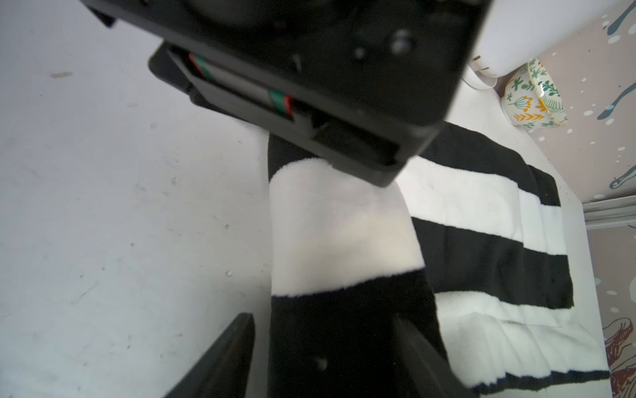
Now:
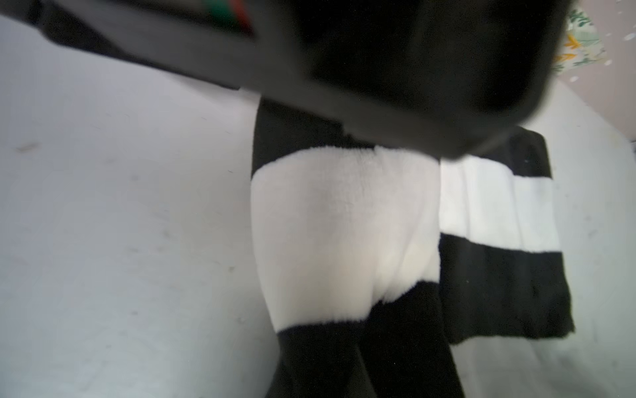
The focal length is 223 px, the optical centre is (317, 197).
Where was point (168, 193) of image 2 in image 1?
[177, 151]
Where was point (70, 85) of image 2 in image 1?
[106, 36]
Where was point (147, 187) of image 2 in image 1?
[159, 141]
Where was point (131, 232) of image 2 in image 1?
[137, 177]
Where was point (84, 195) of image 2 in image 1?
[99, 134]
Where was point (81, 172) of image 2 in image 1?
[101, 113]
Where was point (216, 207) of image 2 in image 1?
[219, 174]
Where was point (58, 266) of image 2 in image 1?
[62, 191]
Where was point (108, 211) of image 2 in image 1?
[119, 153]
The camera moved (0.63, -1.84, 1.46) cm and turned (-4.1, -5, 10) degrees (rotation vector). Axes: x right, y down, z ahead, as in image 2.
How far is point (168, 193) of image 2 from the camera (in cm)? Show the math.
Same point in image 1: (177, 151)
Lens distortion: small
With the camera's turn undone = (177, 151) rotated by (4.1, 5, -10) degrees = (194, 160)
Disparity in y = 160 - 193 = -33 px
Pixels from centre = 160 - 197 = -37 px
Depth = (focal length · move down - pixels from centre · move ahead) / disparity = (223 · (-1.84) - (-37) · 1.46) / (-33) = (-410.32 - (-54.02)) / (-33) = -356.3 / (-33) = 10.8 cm
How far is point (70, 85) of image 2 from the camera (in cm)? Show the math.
Same point in image 1: (106, 36)
Lens distortion: small, but non-square pixels can throw off triangulation
Estimated depth ≈ 11.3 cm
